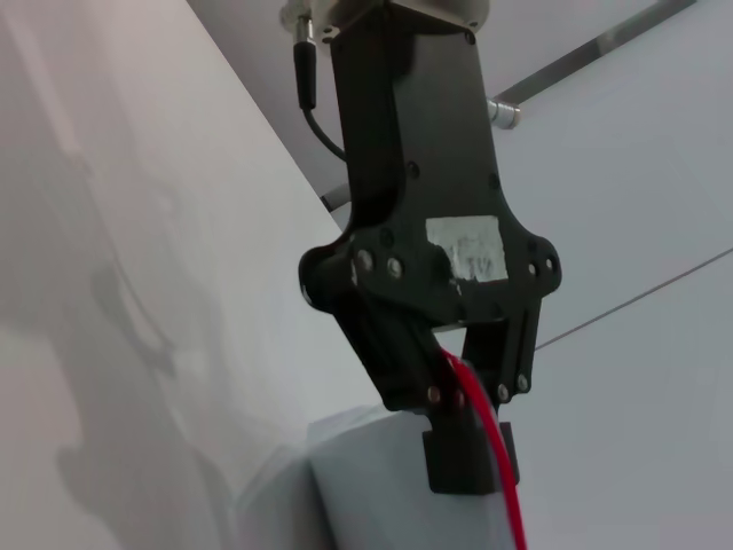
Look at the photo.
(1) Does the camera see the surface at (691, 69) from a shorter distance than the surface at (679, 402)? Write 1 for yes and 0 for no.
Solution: 0
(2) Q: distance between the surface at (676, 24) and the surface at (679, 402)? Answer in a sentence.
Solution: I'd say 706 mm.
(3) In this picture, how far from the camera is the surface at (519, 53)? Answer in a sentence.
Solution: It's roughly 1110 mm from the lens.
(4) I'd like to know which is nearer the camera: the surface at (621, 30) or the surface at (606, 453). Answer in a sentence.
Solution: The surface at (606, 453) is closest.
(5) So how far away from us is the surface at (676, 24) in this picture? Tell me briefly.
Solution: Close to 1090 mm.
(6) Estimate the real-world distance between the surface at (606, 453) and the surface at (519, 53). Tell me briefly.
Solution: 702 mm
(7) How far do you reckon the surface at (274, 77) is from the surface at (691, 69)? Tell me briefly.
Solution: About 596 mm apart.
